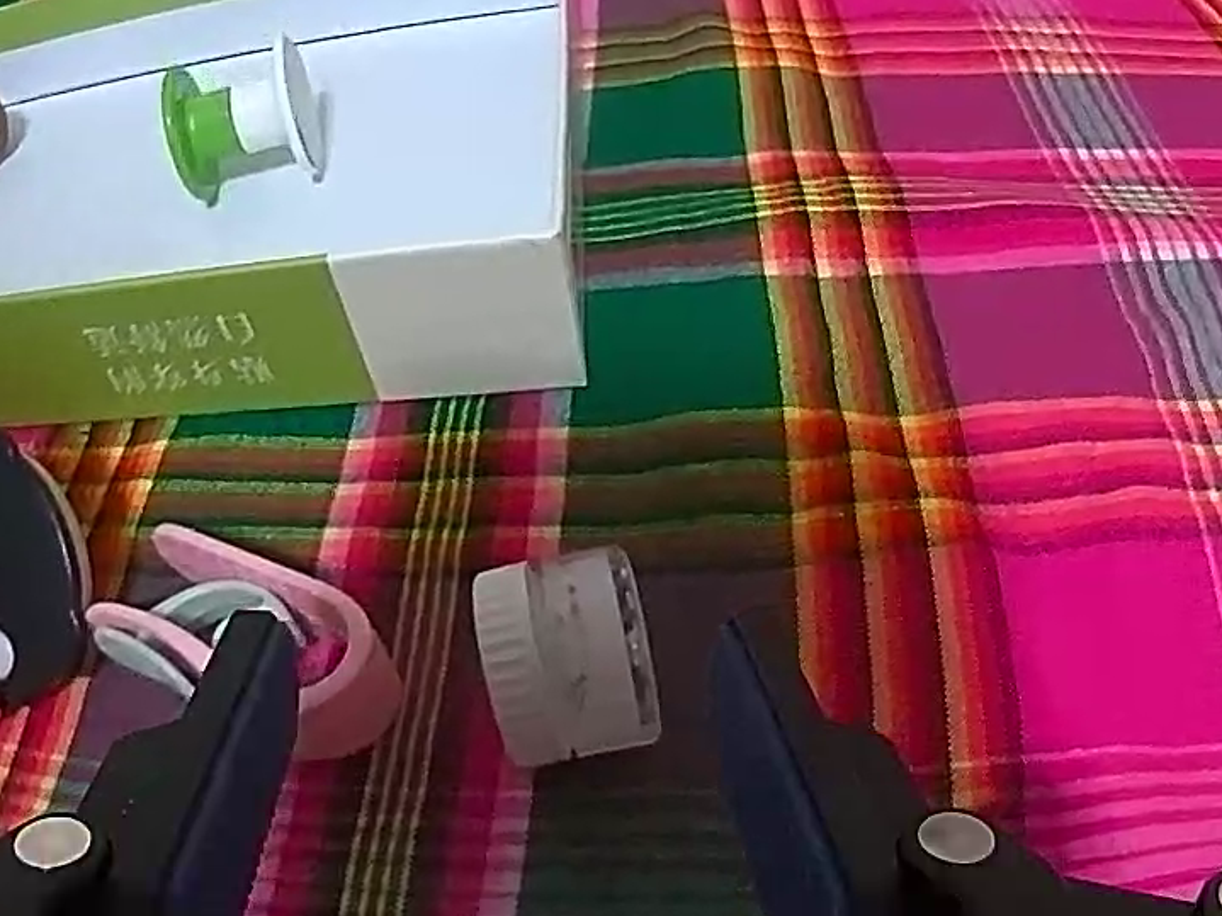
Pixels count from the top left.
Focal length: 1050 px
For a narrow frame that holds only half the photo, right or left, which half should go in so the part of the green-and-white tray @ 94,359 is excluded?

Right.

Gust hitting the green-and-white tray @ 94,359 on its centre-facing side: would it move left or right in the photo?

Left.

